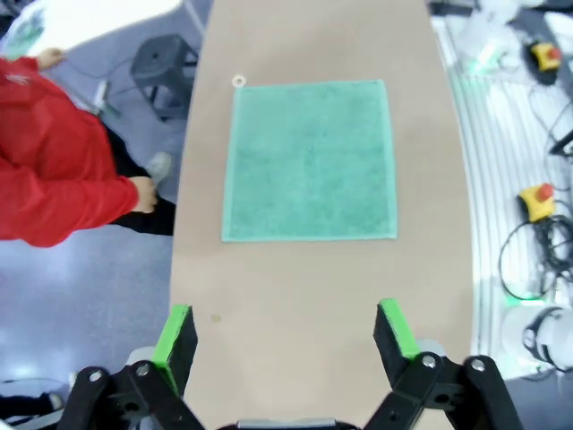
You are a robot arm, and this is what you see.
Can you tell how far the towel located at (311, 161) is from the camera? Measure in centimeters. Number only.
63.6
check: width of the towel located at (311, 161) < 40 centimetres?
Yes.
